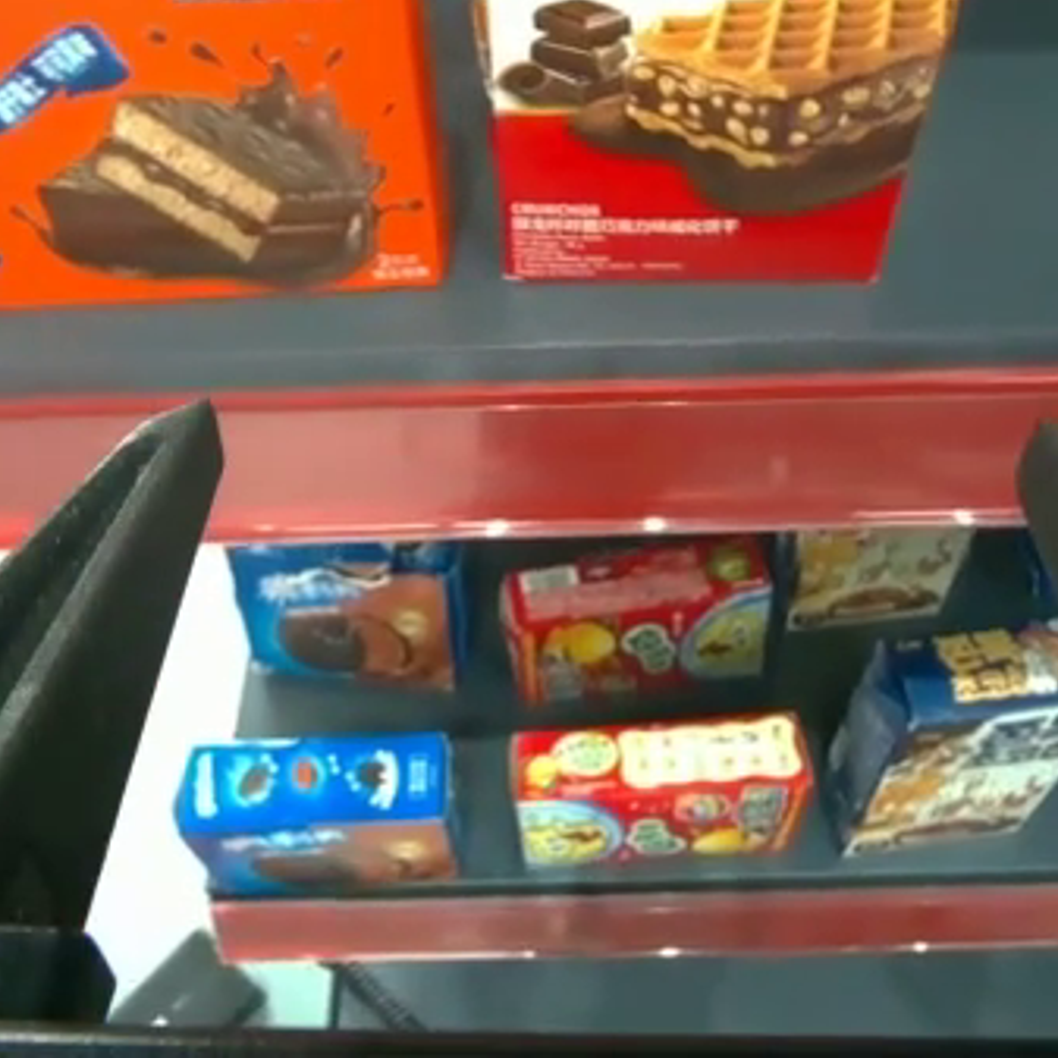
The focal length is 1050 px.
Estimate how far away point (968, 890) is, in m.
0.55
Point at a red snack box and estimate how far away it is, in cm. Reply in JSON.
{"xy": [638, 789], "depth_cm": 51.0}
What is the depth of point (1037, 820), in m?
0.56
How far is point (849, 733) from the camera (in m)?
0.52
